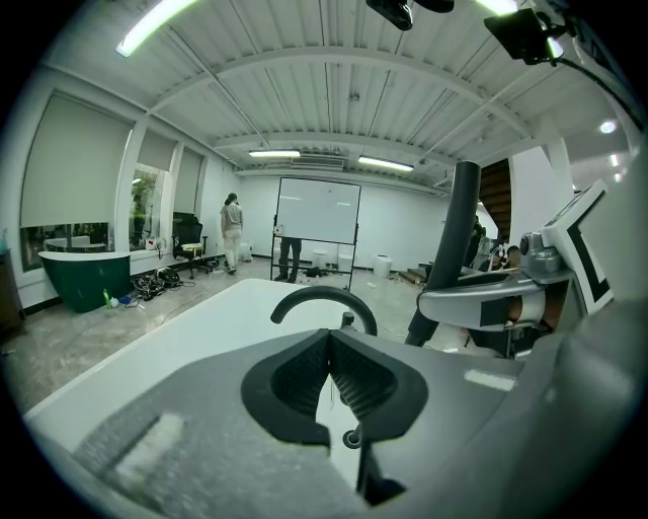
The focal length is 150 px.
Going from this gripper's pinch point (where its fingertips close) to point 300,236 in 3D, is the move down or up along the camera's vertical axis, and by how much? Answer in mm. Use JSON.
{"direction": "up", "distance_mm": 359}

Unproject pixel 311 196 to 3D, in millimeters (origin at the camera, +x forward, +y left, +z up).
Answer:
(2059, 211, 873)

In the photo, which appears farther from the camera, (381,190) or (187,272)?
(381,190)

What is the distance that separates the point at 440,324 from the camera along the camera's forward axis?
1.573 meters

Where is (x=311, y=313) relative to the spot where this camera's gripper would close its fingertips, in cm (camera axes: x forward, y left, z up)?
(88.2, 10.9, -32.3)

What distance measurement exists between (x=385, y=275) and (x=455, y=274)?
379.1cm

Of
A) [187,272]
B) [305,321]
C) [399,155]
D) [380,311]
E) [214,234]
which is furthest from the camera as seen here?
[214,234]

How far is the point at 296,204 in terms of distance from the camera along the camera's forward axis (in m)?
2.071

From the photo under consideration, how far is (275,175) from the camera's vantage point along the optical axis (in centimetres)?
392.4

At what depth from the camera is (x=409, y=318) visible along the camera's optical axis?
173.1 centimetres

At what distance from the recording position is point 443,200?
3780 mm

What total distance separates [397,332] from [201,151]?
15.566ft

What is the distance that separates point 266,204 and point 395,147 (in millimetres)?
3461

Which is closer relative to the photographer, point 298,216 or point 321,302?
point 321,302

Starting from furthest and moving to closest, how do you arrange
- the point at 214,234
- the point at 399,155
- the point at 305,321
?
the point at 214,234 > the point at 399,155 > the point at 305,321

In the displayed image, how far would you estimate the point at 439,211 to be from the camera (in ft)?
12.592

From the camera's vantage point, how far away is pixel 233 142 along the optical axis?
2.438 metres

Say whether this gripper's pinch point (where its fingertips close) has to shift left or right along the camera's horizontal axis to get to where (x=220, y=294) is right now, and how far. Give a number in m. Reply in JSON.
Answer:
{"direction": "left", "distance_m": 0.598}

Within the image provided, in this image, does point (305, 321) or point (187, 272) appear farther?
point (187, 272)

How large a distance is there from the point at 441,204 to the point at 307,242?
13.630ft

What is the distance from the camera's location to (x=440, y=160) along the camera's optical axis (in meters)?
2.278

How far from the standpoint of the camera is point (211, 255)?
3.292 metres

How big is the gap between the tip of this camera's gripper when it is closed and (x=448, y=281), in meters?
0.113

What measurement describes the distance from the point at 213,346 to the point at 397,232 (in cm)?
439.1

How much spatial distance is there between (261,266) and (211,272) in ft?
3.766

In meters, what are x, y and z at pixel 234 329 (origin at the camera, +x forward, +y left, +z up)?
(0.799, 0.559, -0.439)

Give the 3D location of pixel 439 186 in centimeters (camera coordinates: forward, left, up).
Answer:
(337.4, -309.0, 196.2)
